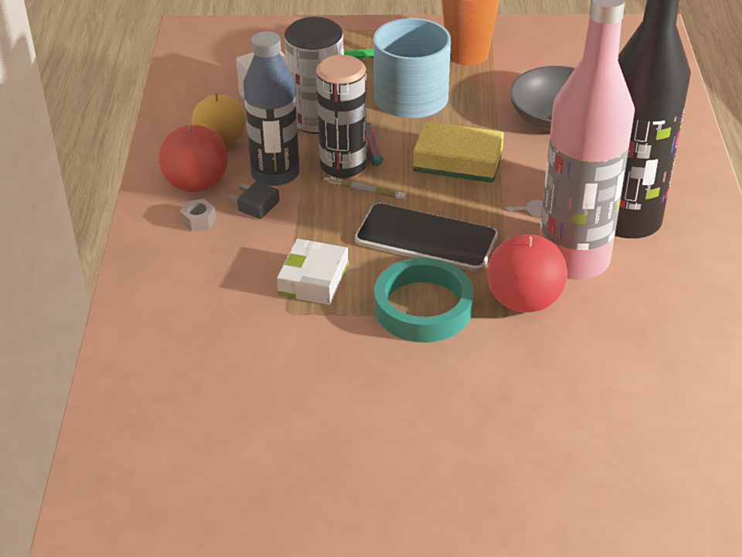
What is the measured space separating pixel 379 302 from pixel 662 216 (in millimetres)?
331

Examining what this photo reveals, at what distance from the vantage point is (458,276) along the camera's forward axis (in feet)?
4.14

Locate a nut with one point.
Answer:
(198, 215)

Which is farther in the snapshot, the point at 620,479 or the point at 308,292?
the point at 308,292

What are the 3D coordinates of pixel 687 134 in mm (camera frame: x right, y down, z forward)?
(370, -169, 1479)

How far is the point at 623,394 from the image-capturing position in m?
1.18

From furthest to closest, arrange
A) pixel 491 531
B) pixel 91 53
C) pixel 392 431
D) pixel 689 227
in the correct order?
pixel 91 53 > pixel 689 227 > pixel 392 431 > pixel 491 531

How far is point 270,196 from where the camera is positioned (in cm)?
136.9

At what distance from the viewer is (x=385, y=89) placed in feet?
4.90

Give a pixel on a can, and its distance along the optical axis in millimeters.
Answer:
[342, 116], 1357 millimeters

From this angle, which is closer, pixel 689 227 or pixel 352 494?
pixel 352 494

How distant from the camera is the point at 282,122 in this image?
4.458 feet

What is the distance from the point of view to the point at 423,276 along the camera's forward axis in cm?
128.5

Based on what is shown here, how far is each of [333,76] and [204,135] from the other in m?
0.16

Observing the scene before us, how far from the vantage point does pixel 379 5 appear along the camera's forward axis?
312.3 centimetres

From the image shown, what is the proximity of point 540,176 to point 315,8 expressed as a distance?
5.940 feet

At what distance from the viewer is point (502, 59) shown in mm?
1600

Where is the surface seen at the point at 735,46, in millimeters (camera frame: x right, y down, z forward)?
(857, -544, 2972)

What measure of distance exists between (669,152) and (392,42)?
0.41 meters
